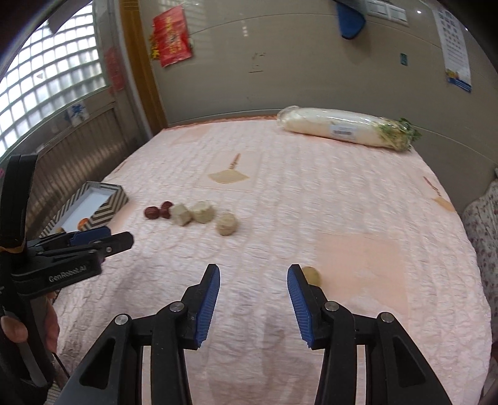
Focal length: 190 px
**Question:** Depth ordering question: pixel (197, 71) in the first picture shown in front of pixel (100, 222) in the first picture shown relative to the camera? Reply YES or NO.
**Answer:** NO.

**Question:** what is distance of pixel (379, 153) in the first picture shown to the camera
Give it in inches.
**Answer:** 12.5 inches.

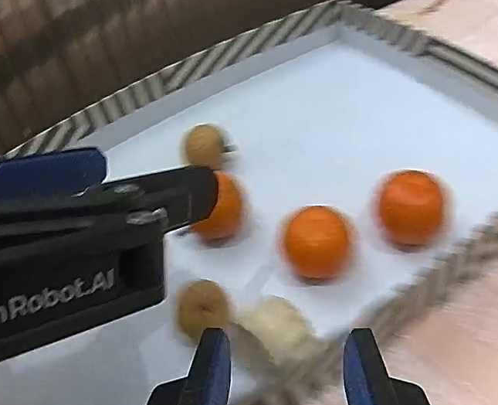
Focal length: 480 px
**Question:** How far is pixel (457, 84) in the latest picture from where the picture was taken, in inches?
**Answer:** 10.5 inches.

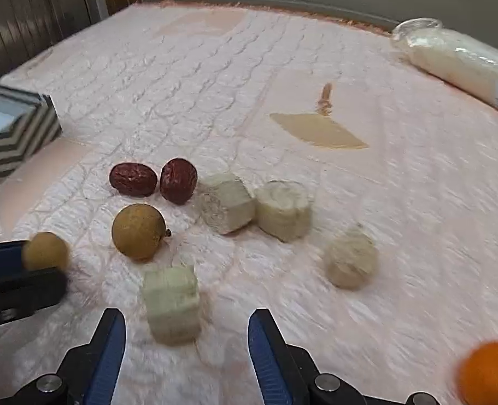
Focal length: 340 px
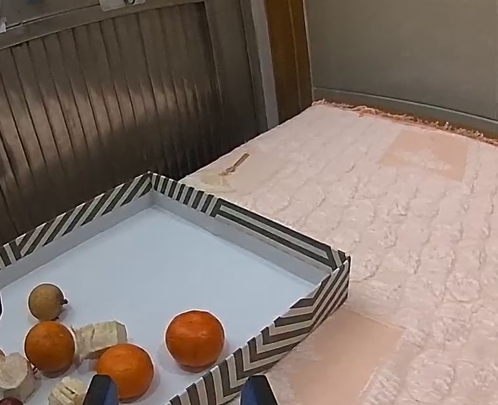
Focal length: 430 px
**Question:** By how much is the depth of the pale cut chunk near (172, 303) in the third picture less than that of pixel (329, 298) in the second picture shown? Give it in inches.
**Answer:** 3.0 inches.

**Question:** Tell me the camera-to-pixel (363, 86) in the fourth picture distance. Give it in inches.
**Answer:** 31.0 inches.

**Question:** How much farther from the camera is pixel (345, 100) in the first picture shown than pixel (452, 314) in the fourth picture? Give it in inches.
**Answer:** 10.4 inches.

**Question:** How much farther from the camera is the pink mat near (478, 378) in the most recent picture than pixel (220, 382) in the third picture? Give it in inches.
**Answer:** 3.6 inches.

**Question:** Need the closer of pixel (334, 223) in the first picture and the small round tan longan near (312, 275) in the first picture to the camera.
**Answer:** The small round tan longan near (312, 275) in the first picture.

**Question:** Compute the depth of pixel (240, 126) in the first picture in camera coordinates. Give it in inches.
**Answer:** 20.0 inches.

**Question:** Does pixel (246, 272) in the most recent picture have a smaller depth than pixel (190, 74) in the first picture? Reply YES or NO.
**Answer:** YES.

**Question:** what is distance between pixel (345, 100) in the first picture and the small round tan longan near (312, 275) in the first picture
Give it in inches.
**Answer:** 26.5 inches.

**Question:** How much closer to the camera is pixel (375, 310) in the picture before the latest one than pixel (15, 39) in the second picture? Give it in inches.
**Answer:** 8.3 inches.

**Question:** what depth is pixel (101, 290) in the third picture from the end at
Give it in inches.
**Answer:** 3.3 inches.

